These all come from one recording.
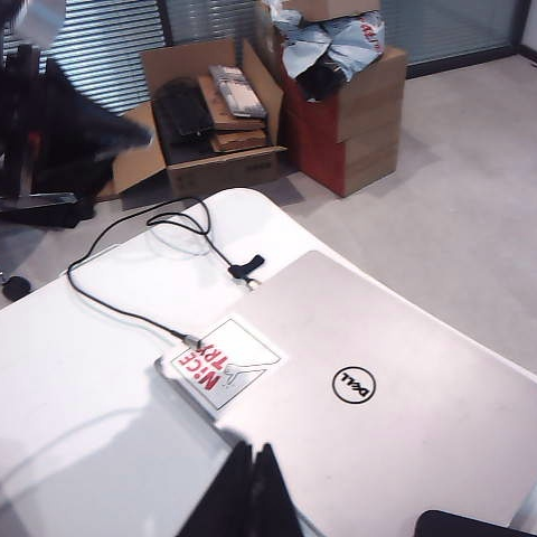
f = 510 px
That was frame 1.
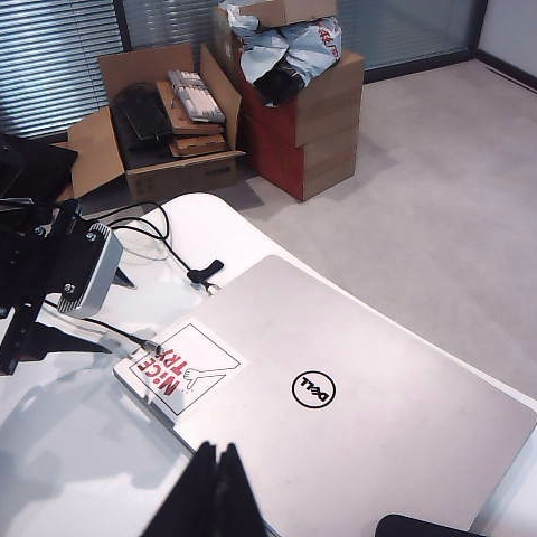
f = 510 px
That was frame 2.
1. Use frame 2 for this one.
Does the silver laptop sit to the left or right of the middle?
right
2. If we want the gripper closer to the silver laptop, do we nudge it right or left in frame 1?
right
